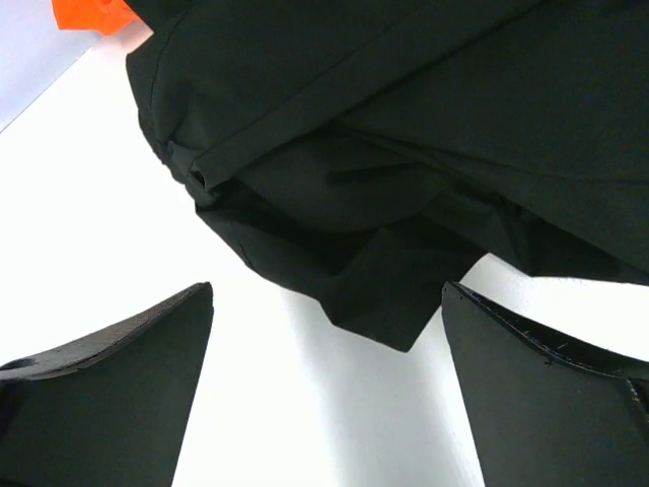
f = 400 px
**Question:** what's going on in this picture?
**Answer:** a gripper's two dark fingers are near a crumpled piece of black cloth on a white surface, with a bit of something orange at the top left.

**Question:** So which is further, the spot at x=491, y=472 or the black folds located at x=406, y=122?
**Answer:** Of the spot at x=491, y=472 and the black folds located at x=406, y=122, the one sitting further away is the black folds located at x=406, y=122.

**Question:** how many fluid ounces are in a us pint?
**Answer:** 16 fluid ounces

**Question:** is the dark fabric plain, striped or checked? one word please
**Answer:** plain

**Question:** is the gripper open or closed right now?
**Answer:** it's open

